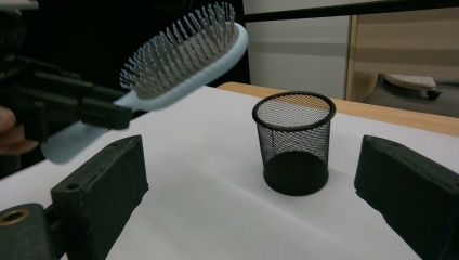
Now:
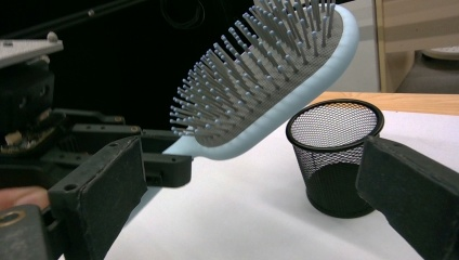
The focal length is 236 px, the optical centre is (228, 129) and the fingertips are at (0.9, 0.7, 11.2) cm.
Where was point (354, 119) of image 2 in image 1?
[312, 108]
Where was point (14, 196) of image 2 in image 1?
out of view
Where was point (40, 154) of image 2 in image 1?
[9, 84]
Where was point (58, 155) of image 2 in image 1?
[24, 88]
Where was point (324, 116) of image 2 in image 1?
[288, 103]
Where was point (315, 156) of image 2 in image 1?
[274, 134]
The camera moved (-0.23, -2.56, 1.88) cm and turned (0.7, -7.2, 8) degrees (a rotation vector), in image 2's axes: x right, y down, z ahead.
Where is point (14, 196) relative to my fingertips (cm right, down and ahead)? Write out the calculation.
Match in image 1: out of view, so can't triangulate
Depth by eye ≈ 13.1 cm
Right of the camera = (x - centre x) × depth / focal length = (14 - 228) × 13.1 / 236 = -11.9 cm
Down from the camera = (y - centre y) × depth / focal length = (196 - 129) × 13.1 / 236 = 3.7 cm
From the fingertips = (right, down, depth) - fingertips = (-11.9, 3.7, 13.1) - (0.9, 0.7, 11.2) = (-12.8, 3.0, 1.9) cm
Between the fingers? no
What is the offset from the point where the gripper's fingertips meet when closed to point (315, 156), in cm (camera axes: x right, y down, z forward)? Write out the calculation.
Match in image 1: (274, 134)
Lens distortion: small
Without the rotation = (274, 134) rotated by (-0.7, 7.2, -8) degrees = (306, 128)
Shift in y = 128 - 156 = -28 px
Pixels from centre = 128 - 129 = -1 px
Depth = (focal length × move down - pixels from centre × move ahead) / shift = (236 × (-2.56) - (-1) × 1.88) / (-28) = (-604.16 - (-1.88)) / (-28) = -602.28 / (-28) = 21.5 cm
Right of the camera = (x - centre x) × depth / focal length = (315 - 228) × 21.5 / 236 = 7.9 cm
Down from the camera = (y - centre y) × depth / focal length = (156 - 129) × 21.5 / 236 = 2.5 cm
From the fingertips = (right, down, depth) - fingertips = (7.9, 2.5, 21.5) - (0.9, 0.7, 11.2) = (7.0, 1.8, 10.3) cm
Between the fingers? no
